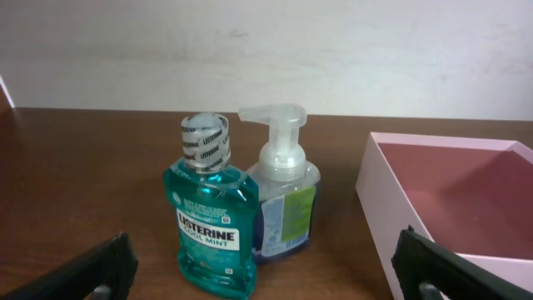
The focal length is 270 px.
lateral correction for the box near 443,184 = Right
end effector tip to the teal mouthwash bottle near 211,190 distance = 0.098 m
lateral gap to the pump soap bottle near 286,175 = Right 0.017 m
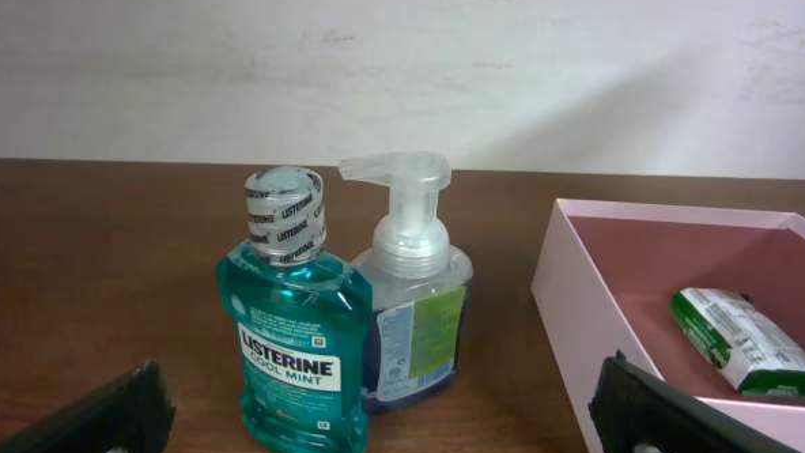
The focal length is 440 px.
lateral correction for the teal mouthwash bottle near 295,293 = Left
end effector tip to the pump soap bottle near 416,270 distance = 0.137 m
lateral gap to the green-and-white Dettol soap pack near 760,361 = Right 0.250 m
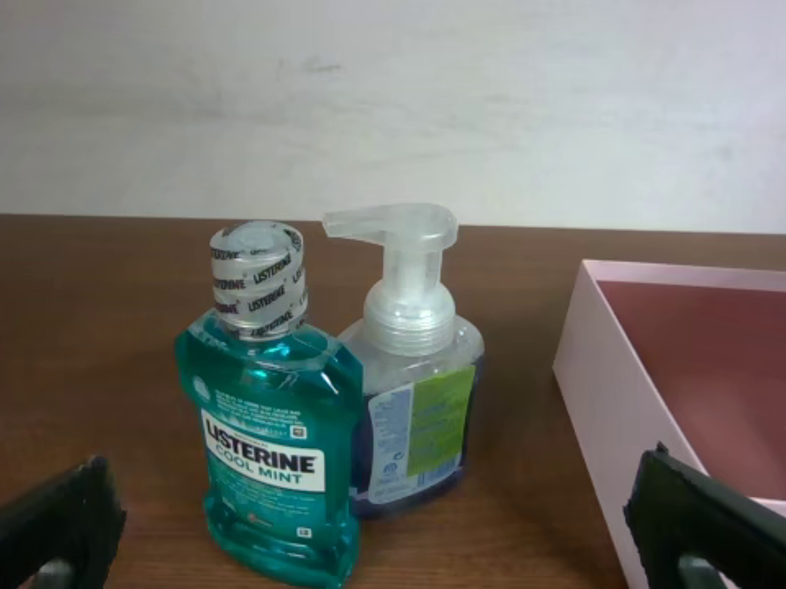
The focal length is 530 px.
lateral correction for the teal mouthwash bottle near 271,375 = Left
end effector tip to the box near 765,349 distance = 0.393 m
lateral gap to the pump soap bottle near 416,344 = Right 0.017 m
